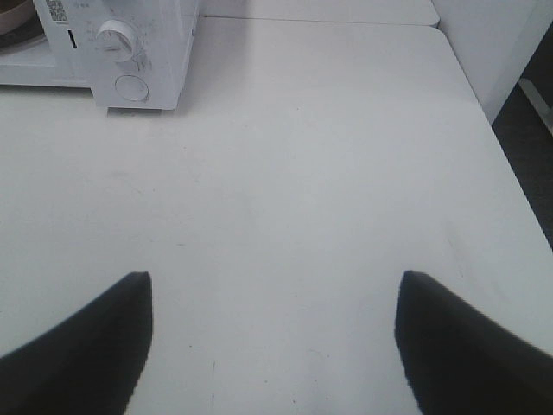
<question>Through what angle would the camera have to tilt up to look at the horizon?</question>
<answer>52°</answer>
